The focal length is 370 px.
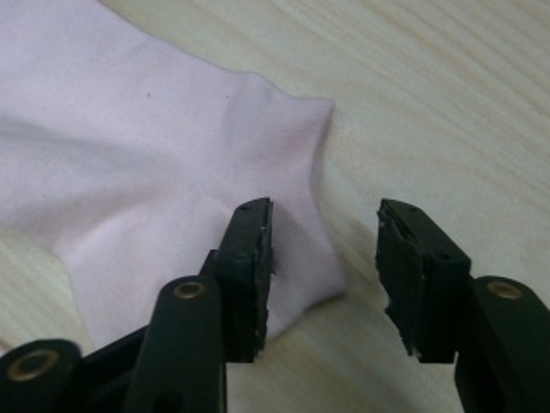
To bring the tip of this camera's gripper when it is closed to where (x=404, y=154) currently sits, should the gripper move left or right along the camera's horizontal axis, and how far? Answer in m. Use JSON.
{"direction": "right", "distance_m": 0.029}

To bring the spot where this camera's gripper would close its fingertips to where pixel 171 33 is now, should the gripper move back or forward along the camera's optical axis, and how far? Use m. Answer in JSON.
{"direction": "forward", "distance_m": 0.019}

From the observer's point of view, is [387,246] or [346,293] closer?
[387,246]

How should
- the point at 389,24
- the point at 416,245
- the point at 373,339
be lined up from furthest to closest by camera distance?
the point at 389,24
the point at 373,339
the point at 416,245

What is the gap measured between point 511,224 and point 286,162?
0.075 m

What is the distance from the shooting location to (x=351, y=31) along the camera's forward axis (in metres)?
0.131

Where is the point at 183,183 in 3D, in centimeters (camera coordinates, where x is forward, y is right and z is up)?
(12.0, -2.9, 0.7)

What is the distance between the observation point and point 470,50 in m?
0.129

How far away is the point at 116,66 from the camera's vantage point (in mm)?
127

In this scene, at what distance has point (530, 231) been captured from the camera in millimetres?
116

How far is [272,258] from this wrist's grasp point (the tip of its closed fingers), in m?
0.018

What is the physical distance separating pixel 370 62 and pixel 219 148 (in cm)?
6.0

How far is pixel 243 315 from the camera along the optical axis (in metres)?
0.072

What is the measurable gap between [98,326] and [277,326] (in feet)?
0.171

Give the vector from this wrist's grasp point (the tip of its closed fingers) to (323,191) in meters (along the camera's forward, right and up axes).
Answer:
(0.007, 0.001, 0.011)

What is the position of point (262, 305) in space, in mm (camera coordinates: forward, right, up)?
(77, -3, -20)

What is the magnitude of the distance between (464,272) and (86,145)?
11.5cm

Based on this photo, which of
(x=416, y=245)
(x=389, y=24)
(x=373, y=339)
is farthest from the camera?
(x=389, y=24)

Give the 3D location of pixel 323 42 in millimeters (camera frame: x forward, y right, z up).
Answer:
(130, 17, 58)

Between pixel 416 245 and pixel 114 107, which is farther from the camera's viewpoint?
pixel 114 107

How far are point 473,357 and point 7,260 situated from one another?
126 mm

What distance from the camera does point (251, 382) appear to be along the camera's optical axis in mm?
107

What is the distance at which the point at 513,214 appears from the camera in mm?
117

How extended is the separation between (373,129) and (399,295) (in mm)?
63

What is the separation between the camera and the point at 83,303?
112mm

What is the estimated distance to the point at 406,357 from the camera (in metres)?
0.109

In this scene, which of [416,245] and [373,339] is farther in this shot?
[373,339]
